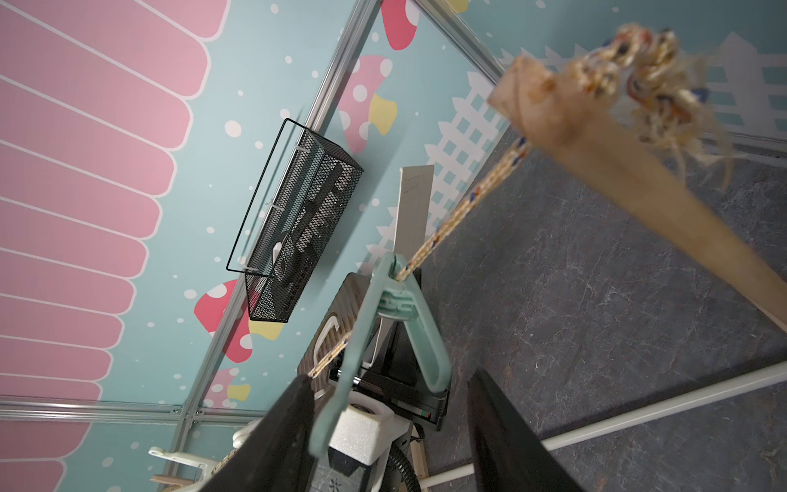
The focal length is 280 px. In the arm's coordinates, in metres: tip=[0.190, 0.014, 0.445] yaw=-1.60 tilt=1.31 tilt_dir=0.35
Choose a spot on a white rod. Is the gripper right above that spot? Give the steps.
White rod: pixel (701, 397)
Spot straight below the gripper: (716, 447)
Error right in the picture ≈ 0.014 m (measured parallel to the ground, though from here the point appears left of the landing spot)
Error up in the picture ≈ 0.041 m
Picture right, in the arm's axes = (cos(yaw), sin(yaw)) = (cos(-1.60), sin(-1.60)) = (-0.029, -1.000)
Picture up, in the arm's axes = (-sin(yaw), cos(yaw)) = (1.000, -0.029)
Move = error right × picture right + error up × picture up = 0.014 × (-0.029, -1.000) + 0.041 × (1.000, -0.029) = (0.041, -0.015) m
Target = tip + move = (0.190, 0.014) + (0.041, -0.015) = (0.231, -0.001) m
Distance to move = √(0.041² + (-0.015)²) = 0.044 m
Lined up (within 0.02 m)? 0.044 ≥ 0.02, so no
